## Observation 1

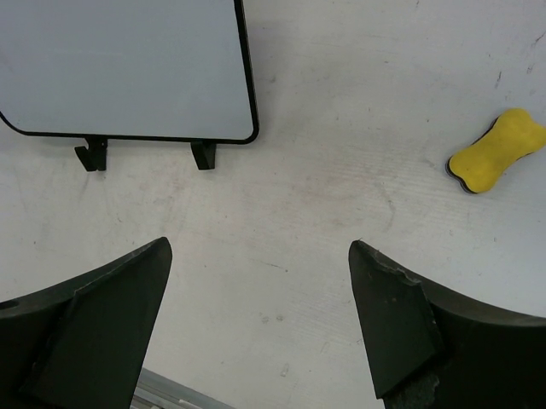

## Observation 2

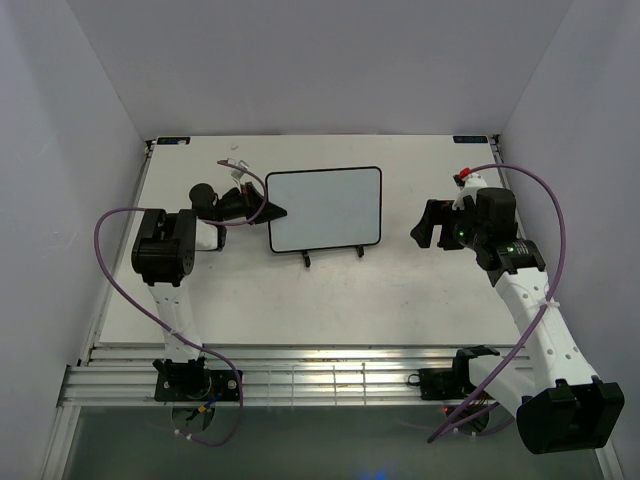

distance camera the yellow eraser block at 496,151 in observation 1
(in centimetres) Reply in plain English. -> Around 27.2 cm.
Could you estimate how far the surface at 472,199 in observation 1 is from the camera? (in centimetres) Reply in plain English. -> 29.2 cm.
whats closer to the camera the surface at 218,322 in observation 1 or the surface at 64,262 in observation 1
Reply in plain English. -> The surface at 218,322 in observation 1.
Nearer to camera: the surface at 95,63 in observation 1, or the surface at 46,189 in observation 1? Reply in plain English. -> The surface at 95,63 in observation 1 is nearer.
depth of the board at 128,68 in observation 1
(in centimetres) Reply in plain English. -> 31.0 cm, roughly.
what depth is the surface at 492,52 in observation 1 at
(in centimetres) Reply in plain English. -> 29.2 cm, roughly.
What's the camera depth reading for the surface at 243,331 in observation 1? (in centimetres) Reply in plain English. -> Somewhere near 34.8 cm.
